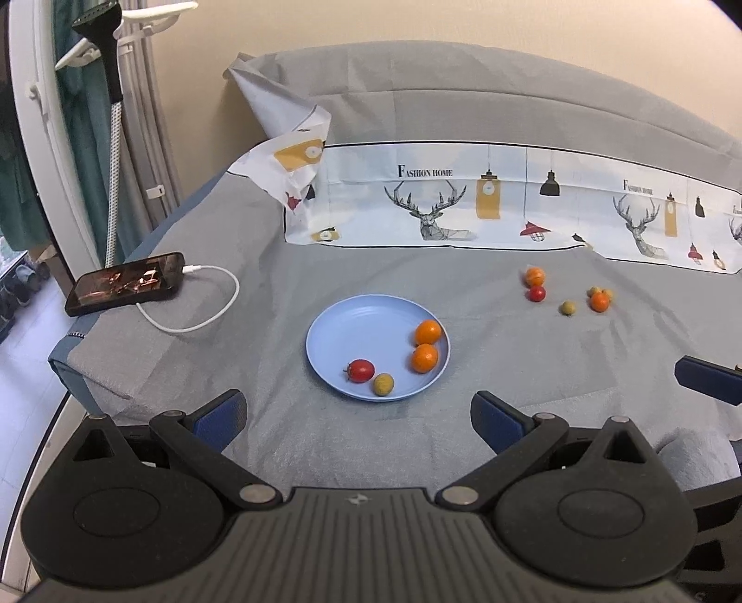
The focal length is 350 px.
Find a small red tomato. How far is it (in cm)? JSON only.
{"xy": [359, 371], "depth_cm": 43.1}
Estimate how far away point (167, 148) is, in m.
0.889
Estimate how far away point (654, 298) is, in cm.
53.1
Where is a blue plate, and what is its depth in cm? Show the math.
Position in the image: (372, 327)
Endpoints: (306, 348), (449, 348)
Apparent size = 449 - 306 = 143 px
True size ≈ 19.6 cm
Depth = focal length * true size / apparent size = 350 * 19.6 / 143 = 48.0 cm
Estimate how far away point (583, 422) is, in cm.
36.4
